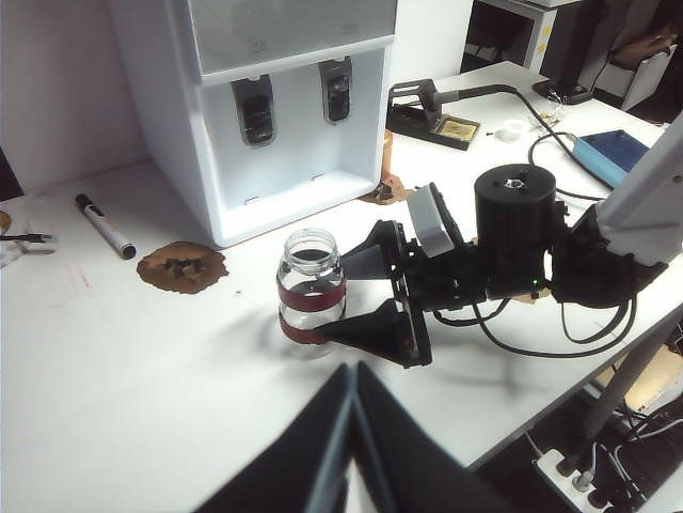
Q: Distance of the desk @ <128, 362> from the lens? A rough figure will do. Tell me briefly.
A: Roughly 48 cm from the viewpoint.
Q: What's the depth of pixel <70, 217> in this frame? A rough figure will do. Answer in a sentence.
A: Pixel <70, 217> sits about 65 cm away.
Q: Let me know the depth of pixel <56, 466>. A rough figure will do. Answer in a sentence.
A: I'd estimate 41 cm.
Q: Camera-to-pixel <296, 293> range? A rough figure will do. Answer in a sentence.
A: The camera is 41 cm from pixel <296, 293>.
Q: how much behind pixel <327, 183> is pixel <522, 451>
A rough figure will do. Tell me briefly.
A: Close to 51 cm.
